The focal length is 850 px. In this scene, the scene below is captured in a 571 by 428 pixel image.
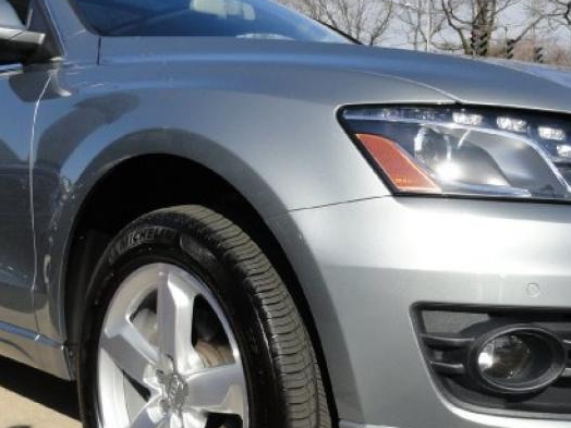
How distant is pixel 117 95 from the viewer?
223 centimetres

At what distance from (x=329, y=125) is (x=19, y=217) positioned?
120cm

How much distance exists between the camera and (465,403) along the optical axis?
5.37 ft

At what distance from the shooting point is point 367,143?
5.59ft

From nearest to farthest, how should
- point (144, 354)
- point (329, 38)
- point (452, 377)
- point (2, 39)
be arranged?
point (452, 377) → point (144, 354) → point (2, 39) → point (329, 38)

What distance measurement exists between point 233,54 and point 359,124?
0.52m

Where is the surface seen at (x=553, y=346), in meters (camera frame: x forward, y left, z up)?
(1.64, -0.52, -0.26)

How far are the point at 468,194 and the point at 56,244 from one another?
124 centimetres

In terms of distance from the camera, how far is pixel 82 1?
2.70 meters

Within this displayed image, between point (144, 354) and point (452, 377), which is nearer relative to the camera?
point (452, 377)

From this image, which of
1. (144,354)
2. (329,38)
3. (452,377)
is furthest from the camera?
(329,38)

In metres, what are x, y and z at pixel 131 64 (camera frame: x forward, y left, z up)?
(2.28, 0.41, 0.40)

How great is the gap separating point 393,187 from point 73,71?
47.0 inches

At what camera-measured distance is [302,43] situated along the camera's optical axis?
2.21 m

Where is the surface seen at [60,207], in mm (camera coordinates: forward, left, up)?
(2350, 616, 18)

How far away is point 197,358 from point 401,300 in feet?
2.04

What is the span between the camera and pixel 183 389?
2.00m

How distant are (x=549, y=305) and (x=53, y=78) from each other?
5.19 ft

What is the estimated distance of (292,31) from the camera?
3.03 meters

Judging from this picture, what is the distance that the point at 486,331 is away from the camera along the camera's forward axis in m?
1.61

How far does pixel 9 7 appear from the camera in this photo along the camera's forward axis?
8.47 ft

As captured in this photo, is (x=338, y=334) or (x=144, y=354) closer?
(x=338, y=334)

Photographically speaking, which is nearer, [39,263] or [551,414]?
[551,414]
